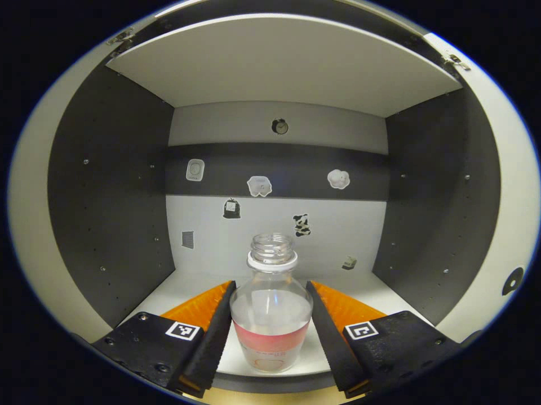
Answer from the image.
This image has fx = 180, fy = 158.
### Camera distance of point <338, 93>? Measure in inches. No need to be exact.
~10 inches

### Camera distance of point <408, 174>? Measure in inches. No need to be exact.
~11 inches

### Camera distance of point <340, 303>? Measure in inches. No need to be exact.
~4 inches

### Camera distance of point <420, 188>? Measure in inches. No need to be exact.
~9 inches

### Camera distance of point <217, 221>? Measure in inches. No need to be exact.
~14 inches

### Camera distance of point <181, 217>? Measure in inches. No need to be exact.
~14 inches

